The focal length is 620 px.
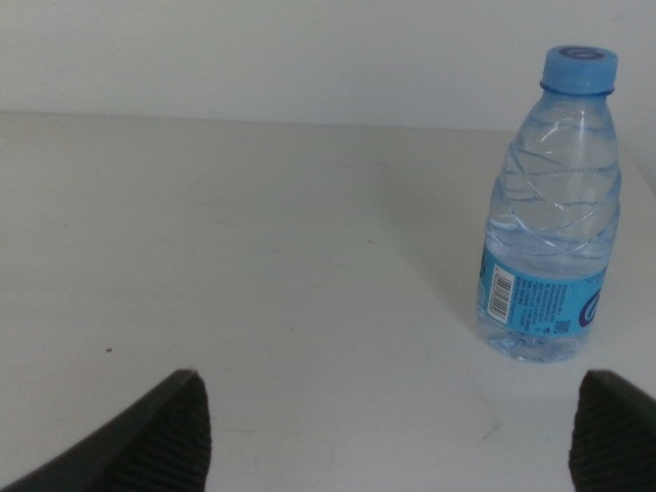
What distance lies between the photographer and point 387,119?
0.628 meters

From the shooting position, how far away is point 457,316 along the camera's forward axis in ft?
1.234

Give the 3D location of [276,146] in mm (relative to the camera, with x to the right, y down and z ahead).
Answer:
(-49, -94, 592)

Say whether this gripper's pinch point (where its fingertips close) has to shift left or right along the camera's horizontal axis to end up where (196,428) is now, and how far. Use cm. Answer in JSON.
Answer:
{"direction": "left", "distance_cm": 3.6}

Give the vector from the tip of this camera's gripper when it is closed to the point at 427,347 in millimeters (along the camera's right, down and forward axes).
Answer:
(44, 27, 234)

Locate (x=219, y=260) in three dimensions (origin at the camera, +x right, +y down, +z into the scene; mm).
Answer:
(-75, 10, 432)

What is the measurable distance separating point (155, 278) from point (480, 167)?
30.1 cm

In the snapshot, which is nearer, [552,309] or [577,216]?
[577,216]

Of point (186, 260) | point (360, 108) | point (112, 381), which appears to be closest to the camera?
point (112, 381)

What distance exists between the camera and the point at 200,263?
42.9 cm

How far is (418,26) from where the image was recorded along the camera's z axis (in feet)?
1.885

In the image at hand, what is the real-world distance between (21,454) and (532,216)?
0.877 ft

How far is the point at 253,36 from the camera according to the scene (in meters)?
0.597

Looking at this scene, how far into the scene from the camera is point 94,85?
0.644 metres

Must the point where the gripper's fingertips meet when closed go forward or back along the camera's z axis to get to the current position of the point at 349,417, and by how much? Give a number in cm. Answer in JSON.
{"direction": "forward", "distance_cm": 19.3}

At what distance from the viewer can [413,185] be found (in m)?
0.524

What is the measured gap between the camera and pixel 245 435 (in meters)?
0.304

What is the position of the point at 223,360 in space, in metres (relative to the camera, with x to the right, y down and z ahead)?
(-0.058, 0.064, 0.349)

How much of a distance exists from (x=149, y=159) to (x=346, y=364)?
12.37 inches

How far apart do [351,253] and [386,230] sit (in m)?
0.041

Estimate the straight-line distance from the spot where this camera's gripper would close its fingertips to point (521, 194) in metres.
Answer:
0.205

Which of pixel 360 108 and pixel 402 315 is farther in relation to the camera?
pixel 360 108

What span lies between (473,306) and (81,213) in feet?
0.994

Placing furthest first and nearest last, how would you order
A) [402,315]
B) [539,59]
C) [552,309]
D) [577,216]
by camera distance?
[539,59]
[402,315]
[552,309]
[577,216]

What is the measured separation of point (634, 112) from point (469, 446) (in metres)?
0.440

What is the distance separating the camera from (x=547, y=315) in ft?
1.029

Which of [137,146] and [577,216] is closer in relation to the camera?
[577,216]
